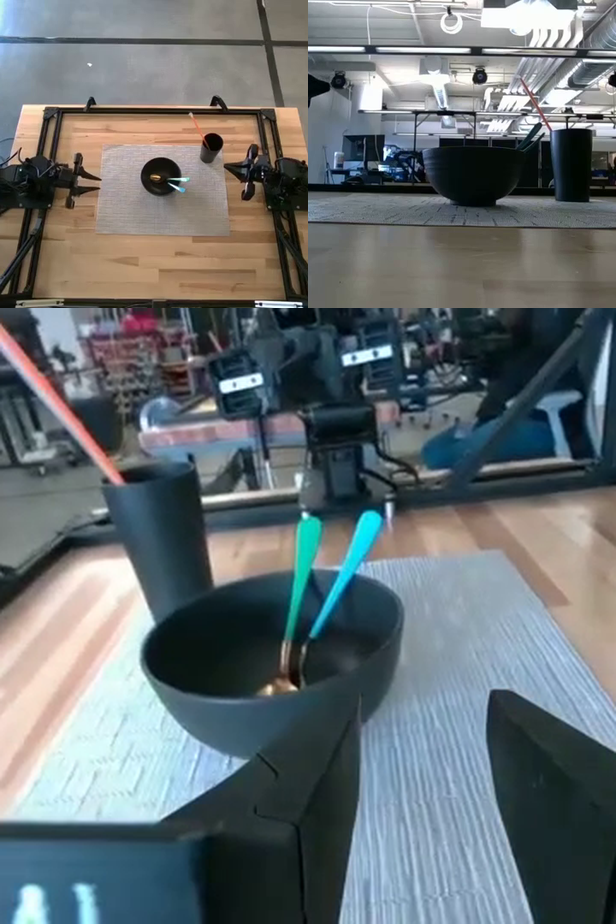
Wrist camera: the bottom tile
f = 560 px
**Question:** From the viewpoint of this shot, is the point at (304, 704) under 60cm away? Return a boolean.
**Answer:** True

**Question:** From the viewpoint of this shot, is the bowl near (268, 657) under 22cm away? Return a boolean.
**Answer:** False

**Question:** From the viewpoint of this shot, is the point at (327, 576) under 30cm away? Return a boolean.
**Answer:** False

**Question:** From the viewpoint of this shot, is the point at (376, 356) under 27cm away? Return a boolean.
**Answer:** False

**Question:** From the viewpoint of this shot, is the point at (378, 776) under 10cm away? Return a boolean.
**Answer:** False

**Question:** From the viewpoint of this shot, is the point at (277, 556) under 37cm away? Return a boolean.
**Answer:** False

